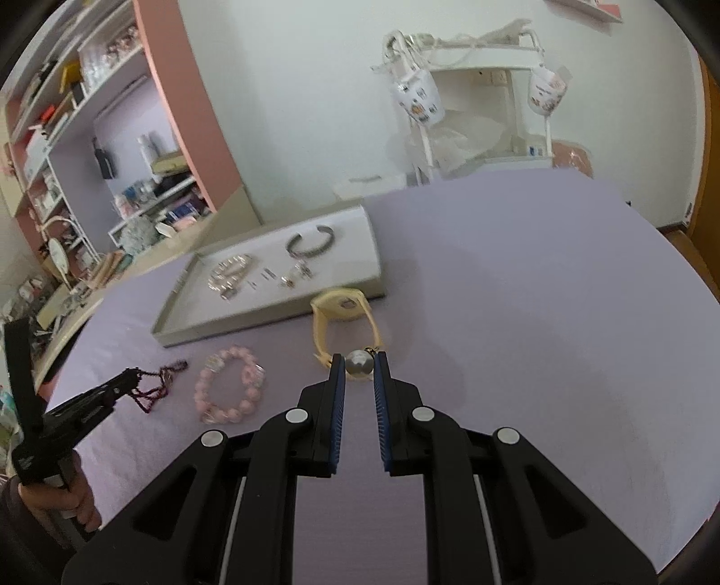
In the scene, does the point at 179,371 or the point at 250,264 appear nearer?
the point at 179,371

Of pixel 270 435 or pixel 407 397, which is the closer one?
pixel 270 435

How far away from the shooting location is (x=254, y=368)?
0.223 metres

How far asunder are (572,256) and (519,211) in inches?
4.19

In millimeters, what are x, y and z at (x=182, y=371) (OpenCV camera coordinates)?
(-196, 87, 253)

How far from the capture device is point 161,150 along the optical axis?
0.700 metres

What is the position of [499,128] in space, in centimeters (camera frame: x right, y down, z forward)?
(30.7, -36.1, 47.5)

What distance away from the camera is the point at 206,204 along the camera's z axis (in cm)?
69.1

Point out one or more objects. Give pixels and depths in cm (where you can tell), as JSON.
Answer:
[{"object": "purple cloth", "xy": [517, 338], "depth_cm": 19.3}, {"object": "dark red bracelet", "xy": [155, 390]}, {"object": "white rack", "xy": [476, 103], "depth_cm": 69.1}, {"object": "cream watch", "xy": [344, 314], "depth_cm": 24.0}, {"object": "round pearl earring", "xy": [360, 363], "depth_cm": 12.1}, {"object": "grey jewelry tray", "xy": [264, 295], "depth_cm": 31.1}]

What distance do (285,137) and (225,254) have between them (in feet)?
1.855

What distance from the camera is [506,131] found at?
0.475 meters

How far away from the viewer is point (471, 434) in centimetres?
7.1

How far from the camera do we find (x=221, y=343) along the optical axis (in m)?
0.270

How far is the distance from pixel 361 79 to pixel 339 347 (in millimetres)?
806

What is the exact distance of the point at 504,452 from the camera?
0.058 meters

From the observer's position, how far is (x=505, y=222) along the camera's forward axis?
0.999 feet

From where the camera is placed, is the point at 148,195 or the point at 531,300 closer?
the point at 531,300

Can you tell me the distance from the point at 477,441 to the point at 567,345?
16.6cm
